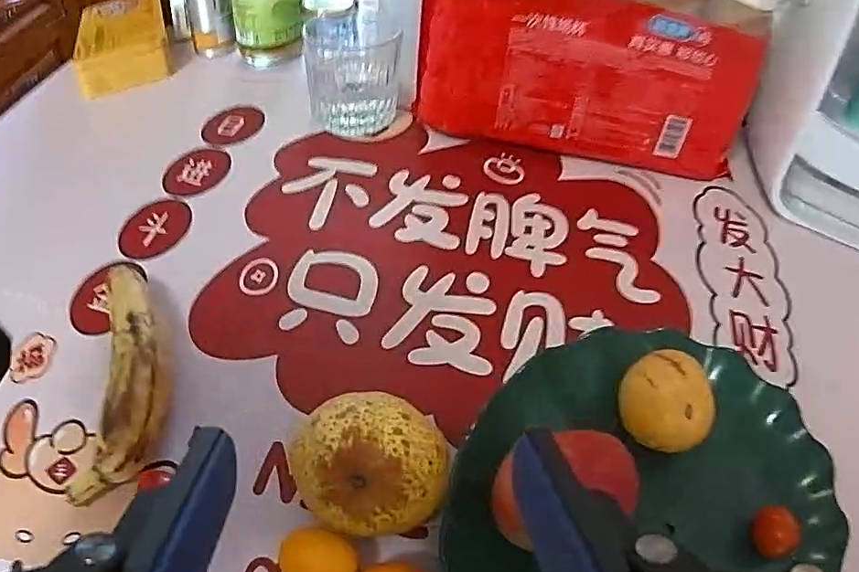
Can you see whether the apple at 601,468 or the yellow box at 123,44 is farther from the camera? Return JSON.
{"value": "yellow box"}
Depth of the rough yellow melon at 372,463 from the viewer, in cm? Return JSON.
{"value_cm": 22.6}
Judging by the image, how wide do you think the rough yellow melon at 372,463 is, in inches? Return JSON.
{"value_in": 2.7}
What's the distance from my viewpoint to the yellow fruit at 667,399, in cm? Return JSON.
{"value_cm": 24.7}
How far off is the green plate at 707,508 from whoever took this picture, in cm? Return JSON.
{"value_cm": 24.7}
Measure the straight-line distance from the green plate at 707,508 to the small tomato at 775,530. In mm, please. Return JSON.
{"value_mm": 43}
